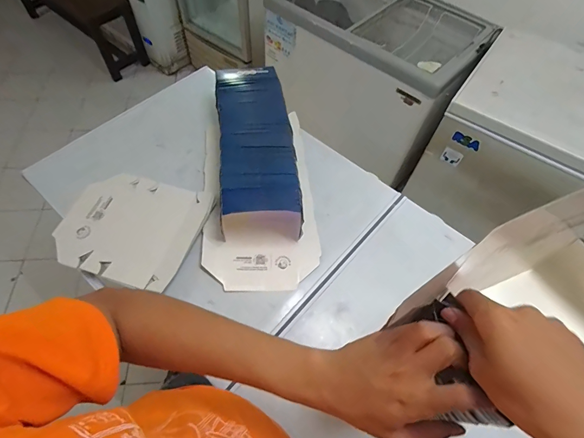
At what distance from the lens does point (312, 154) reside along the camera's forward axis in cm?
98.2

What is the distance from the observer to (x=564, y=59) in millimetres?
1343

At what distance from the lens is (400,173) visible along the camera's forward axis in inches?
65.55

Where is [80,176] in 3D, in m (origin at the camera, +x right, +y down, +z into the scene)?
(-0.643, -0.128, 1.019)

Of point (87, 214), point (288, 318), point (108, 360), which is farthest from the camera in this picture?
point (87, 214)

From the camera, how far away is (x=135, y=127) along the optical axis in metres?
1.08

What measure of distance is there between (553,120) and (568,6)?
558 millimetres

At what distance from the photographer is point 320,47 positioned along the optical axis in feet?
5.21

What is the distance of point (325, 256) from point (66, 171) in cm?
80.5

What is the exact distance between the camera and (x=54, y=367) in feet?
0.93

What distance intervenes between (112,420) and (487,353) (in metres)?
0.30

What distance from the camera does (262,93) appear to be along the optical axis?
99.0cm

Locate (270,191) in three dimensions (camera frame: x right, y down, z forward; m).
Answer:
(-0.052, -0.066, 0.801)

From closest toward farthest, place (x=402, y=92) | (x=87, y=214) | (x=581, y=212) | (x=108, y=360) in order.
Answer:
(x=581, y=212) < (x=108, y=360) < (x=87, y=214) < (x=402, y=92)

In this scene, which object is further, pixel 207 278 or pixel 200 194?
pixel 200 194

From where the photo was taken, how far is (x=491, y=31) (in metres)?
1.42

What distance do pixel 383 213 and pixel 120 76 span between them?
228.8 cm

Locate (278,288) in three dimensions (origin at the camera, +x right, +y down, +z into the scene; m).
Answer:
(-0.031, 0.163, 0.794)

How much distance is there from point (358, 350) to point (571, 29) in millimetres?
1758

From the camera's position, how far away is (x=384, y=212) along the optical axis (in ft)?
3.02

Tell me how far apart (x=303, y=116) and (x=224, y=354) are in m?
1.56

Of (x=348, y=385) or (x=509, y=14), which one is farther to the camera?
(x=509, y=14)

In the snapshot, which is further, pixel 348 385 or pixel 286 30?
pixel 286 30
